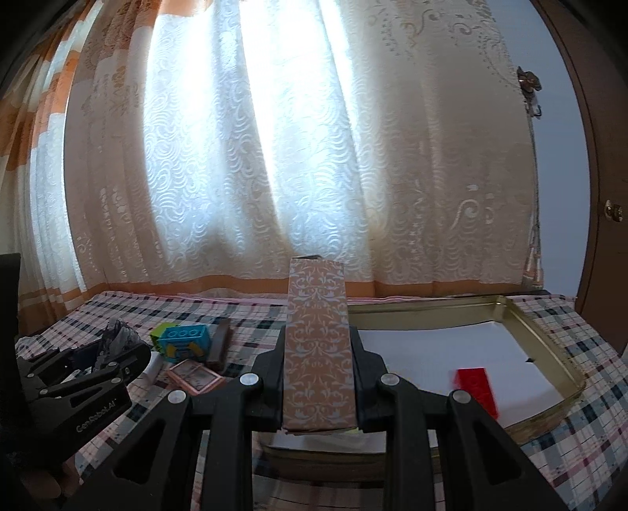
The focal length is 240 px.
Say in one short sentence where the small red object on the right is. The red object is in the gold-rimmed tray.
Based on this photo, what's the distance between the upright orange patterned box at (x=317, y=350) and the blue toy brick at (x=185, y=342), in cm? ~24.3 cm
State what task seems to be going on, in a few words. Picking up or placing a patterned box
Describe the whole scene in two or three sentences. A black gripper is in front of a surface covered with a checked cloth, with a patterned box upright between its jaws. A gold-rimmed tray and several small objects are on the cloth. Light comes through pale curtains with orange bands behind them, and there is a brown door on the right.
